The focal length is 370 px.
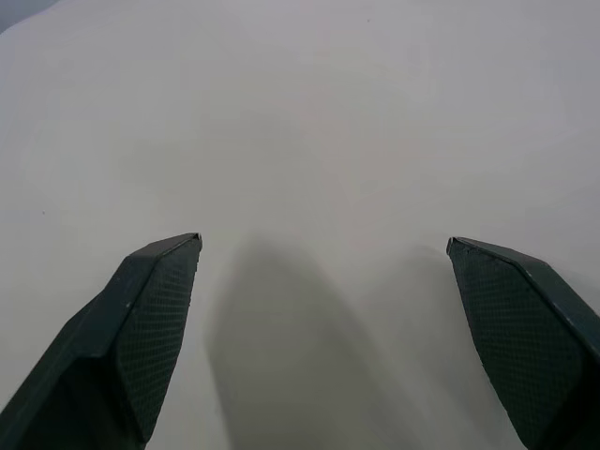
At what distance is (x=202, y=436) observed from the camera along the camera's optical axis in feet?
0.27

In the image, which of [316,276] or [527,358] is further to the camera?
[316,276]

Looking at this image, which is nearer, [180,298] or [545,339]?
[545,339]

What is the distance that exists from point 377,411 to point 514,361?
32 millimetres

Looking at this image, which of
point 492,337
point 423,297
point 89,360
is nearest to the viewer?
point 89,360

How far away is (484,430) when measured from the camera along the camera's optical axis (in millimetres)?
77

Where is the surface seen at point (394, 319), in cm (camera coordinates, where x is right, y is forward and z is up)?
(2.5, 9.8, -2.5)

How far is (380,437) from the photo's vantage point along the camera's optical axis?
3.19 inches

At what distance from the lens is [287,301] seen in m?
0.10

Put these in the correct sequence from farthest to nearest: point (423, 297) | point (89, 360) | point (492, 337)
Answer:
point (423, 297), point (492, 337), point (89, 360)

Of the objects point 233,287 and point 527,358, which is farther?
point 233,287

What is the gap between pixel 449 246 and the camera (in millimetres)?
102

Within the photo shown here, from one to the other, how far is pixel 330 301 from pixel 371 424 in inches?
1.27

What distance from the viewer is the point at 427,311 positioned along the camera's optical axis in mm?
97

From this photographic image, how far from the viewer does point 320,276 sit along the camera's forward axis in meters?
0.11

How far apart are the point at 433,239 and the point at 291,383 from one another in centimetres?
5.8

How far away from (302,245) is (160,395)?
59 millimetres

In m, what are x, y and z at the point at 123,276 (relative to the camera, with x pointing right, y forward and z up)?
(-0.033, 0.068, -0.009)

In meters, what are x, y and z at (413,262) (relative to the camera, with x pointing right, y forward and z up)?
(0.033, 0.107, -0.010)

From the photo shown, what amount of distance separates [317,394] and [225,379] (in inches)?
0.91

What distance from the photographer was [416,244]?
0.363 feet

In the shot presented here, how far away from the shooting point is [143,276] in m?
0.07

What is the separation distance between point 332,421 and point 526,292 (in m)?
0.05
